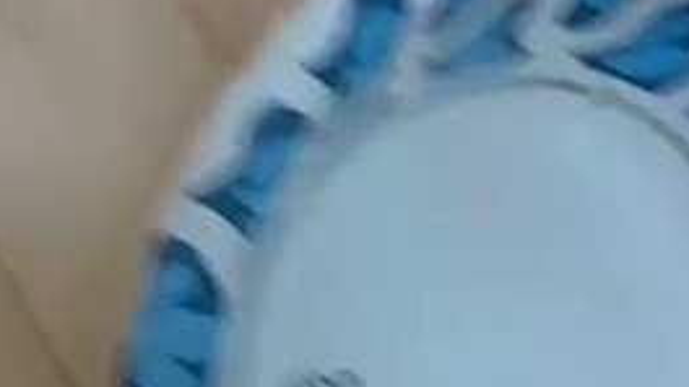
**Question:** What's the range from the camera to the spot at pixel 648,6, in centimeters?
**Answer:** 18.8

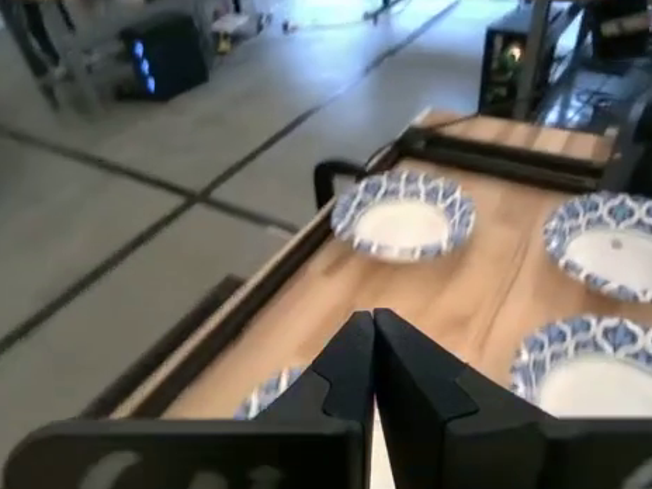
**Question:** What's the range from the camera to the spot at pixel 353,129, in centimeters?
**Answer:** 269.5

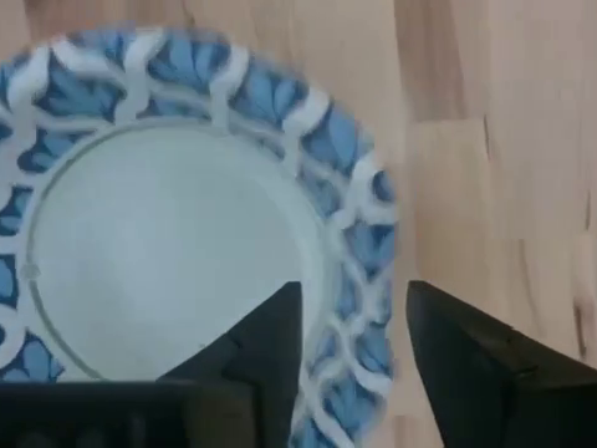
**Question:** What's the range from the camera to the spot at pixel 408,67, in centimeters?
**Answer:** 19.5

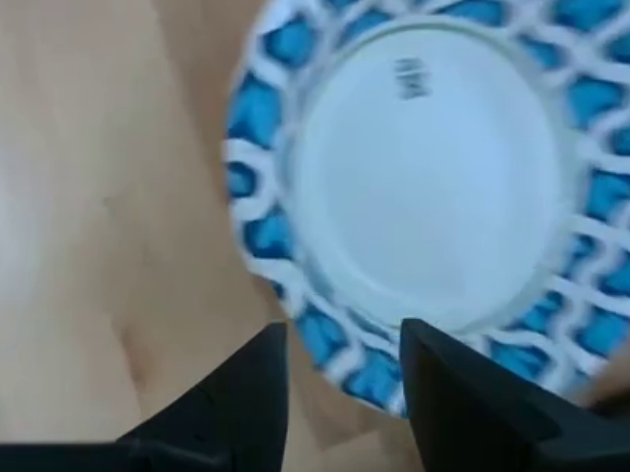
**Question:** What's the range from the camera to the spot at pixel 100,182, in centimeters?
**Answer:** 17.6

